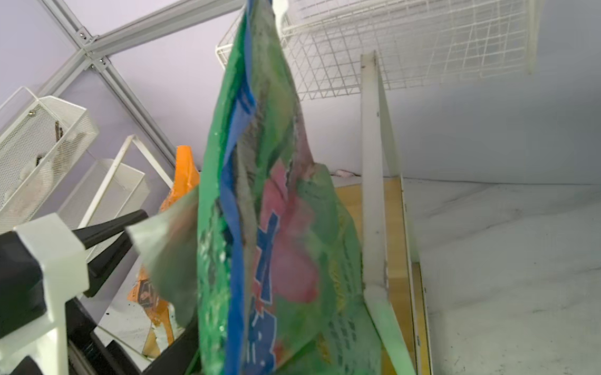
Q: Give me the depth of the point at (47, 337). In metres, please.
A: 0.149 m
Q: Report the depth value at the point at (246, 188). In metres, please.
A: 0.093 m
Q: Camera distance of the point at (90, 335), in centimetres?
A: 19.6 cm
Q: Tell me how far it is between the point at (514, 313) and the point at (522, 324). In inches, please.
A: 0.5 in
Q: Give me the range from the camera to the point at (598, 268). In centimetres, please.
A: 51.5 cm
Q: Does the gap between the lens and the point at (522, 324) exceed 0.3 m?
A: Yes
